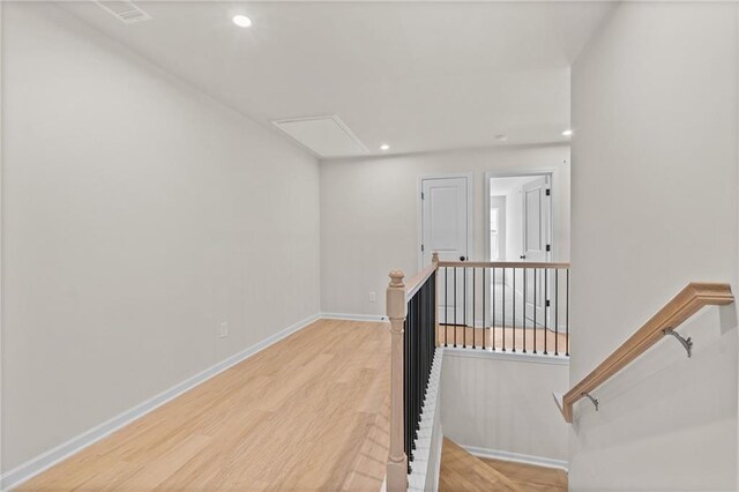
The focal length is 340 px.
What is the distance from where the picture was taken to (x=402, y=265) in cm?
480

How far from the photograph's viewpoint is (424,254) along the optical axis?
4.72 meters

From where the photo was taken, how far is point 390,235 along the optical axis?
4848 millimetres

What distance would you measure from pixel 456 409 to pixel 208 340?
2.60 m

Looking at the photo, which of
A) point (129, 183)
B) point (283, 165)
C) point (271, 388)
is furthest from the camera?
point (283, 165)

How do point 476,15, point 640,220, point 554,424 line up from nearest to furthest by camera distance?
1. point 640,220
2. point 476,15
3. point 554,424

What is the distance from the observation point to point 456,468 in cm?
299

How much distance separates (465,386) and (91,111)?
386cm

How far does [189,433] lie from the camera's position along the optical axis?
81.9 inches

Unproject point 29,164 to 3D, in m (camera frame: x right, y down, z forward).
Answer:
(-1.71, -0.41, 1.69)

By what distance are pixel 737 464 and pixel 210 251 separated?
3180 mm

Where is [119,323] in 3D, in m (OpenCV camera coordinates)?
(-1.59, 0.50, 2.14)

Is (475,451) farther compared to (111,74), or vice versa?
(475,451)

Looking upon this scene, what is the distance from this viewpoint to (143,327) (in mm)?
2307

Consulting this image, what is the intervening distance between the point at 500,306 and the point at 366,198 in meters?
3.14

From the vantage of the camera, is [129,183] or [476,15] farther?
[129,183]

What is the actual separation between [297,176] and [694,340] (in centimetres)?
404

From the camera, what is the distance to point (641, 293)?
1.57 meters

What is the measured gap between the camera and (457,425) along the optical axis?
358cm

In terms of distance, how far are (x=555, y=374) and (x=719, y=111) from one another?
2.92m

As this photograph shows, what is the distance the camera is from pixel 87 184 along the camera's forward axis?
77.0 inches

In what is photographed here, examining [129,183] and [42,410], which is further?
[129,183]

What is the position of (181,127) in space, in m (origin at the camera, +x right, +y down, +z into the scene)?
(-1.46, -0.92, 2.62)
